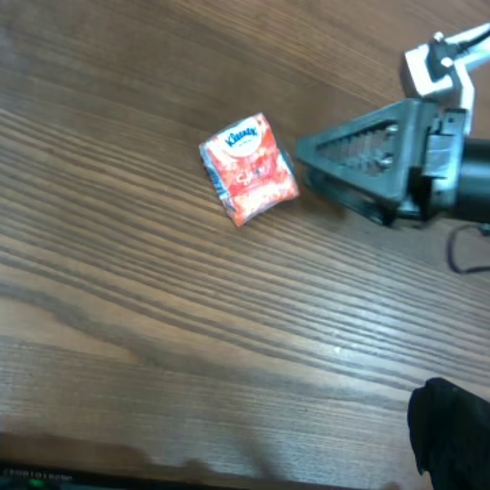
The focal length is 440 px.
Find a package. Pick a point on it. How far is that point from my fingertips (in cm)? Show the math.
Where the fingertips would meet: pixel (204, 402), depth: about 9.5 cm
Package: pixel (249, 165), depth: about 32.8 cm
Ahead = object depth - fingertip depth = 32.8 - 9.5 = 23.3 cm
Right of the fingertips: about 3.2 cm
Down from the fingertips: about -9.4 cm
Total distance = sqrt(ahead^2 + right^2 + down^2) = sqrt(23.3^2 + 3.2^2 + (-9.4)^2) = 25.3 cm
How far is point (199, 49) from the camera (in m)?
0.347
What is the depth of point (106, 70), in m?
0.325
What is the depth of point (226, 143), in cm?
33.0
